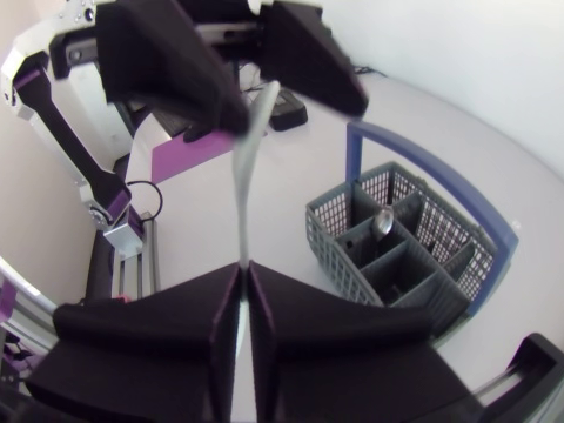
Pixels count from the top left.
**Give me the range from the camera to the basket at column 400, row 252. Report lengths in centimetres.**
approx. 28.5 centimetres

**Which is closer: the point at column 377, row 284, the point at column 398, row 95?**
the point at column 377, row 284

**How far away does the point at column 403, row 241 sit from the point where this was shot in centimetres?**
approx. 28.4 centimetres

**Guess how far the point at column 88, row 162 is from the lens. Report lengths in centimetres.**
approx. 35.7 centimetres

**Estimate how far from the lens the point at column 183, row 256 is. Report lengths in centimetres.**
approx. 46.5 centimetres

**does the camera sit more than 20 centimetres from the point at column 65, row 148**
yes

